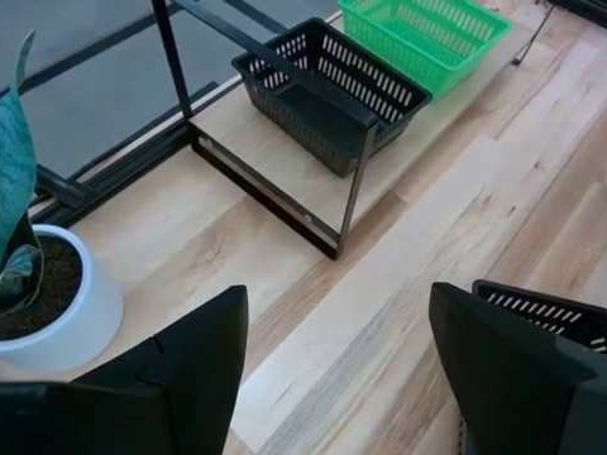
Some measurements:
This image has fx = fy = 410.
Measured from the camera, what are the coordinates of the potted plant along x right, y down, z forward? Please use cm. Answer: (-18.6, 4.8, 27.6)
